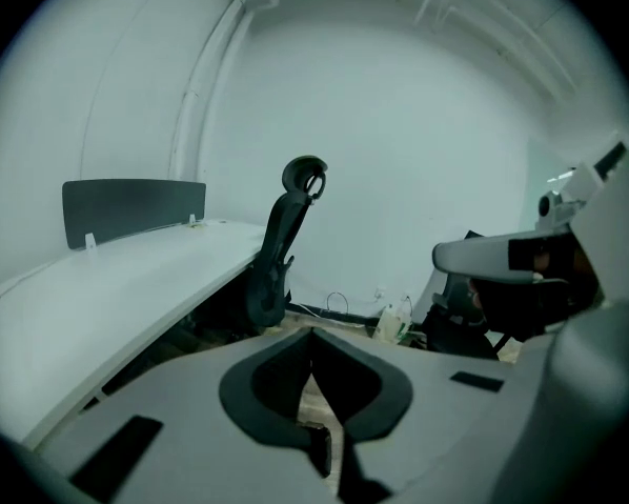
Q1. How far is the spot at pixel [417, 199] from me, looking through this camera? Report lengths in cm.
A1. About 105.3cm.

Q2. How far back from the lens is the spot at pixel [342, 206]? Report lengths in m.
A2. Around 1.117m.

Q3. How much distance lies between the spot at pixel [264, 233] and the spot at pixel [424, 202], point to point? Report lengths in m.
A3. My estimate is 1.177m.

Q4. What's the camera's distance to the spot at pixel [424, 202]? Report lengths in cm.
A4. It's roughly 105.4cm from the lens.

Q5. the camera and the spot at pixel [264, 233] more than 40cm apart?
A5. Yes.

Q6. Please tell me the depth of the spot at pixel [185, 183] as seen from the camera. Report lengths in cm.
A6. 71.2cm, roughly.

